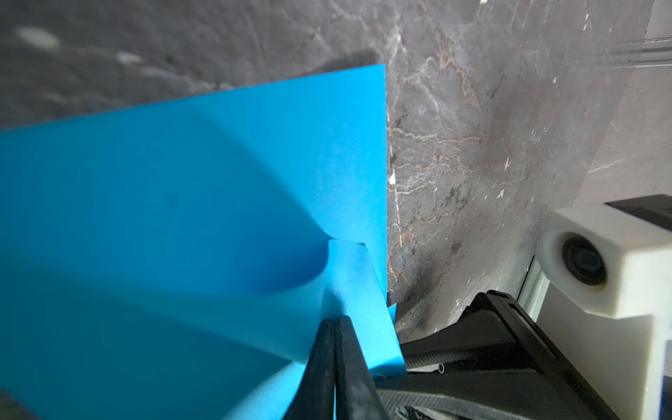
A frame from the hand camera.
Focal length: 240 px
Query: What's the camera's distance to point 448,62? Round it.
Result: The camera is separated from point 448,62 by 9 centimetres.
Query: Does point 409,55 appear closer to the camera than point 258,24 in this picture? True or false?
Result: False
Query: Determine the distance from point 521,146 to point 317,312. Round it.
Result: Between point 521,146 and point 317,312, the distance is 19 centimetres.
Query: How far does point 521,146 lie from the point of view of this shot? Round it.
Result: The camera sees point 521,146 at a depth of 18 centimetres.
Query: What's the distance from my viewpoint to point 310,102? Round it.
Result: Point 310,102 appears at a camera distance of 6 centimetres.
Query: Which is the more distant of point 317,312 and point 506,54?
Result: Between point 317,312 and point 506,54, the one lying at greater depth is point 506,54.
